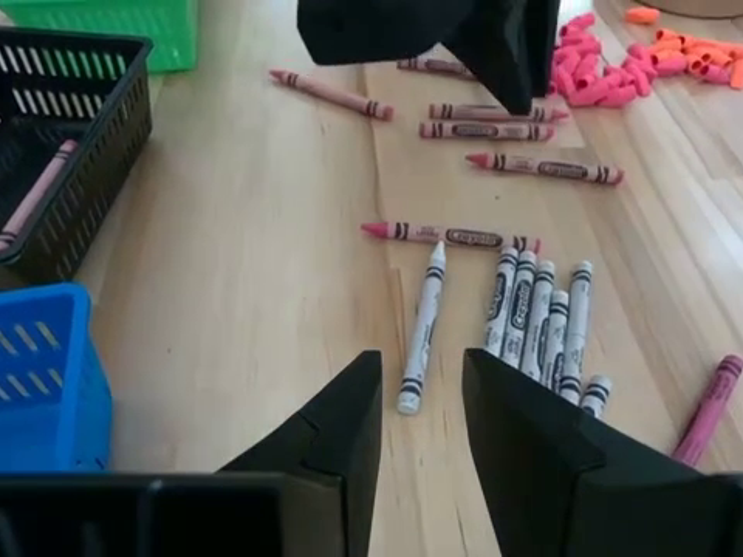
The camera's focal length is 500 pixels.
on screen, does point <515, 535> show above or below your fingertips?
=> Point <515, 535> appears below the fingertips in the photo.
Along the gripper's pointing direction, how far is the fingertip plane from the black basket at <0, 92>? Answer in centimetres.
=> 21.0 centimetres more.
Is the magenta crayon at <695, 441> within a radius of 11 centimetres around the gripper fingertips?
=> No
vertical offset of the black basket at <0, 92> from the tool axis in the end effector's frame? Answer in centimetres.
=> Go 5.7 centimetres up.
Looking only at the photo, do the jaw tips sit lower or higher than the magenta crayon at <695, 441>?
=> The jaw tips are higher in the photo.
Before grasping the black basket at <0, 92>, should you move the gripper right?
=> No
